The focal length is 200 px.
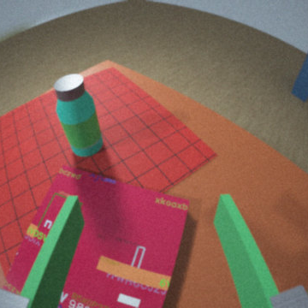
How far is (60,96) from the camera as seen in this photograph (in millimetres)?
167

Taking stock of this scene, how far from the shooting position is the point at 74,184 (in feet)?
0.63

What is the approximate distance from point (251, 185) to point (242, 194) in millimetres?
20

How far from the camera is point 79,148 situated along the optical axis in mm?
217

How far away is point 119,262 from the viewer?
14.9 cm

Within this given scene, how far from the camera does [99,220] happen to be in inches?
6.74

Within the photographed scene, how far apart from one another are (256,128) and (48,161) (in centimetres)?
133.7

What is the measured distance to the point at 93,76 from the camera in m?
0.34

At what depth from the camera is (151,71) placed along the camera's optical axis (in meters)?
1.62

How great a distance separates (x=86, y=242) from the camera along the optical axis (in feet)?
0.52

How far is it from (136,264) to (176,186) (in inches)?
3.73

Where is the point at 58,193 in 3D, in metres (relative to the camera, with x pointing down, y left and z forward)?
(0.042, 0.099, 0.185)

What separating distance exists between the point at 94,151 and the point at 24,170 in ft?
0.32

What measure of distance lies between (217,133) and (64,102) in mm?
200

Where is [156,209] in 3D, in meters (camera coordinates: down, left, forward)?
(0.052, -0.002, 0.181)

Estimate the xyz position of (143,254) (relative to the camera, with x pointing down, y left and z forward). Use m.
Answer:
(0.087, 0.008, 0.154)

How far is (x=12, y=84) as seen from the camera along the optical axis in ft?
5.07
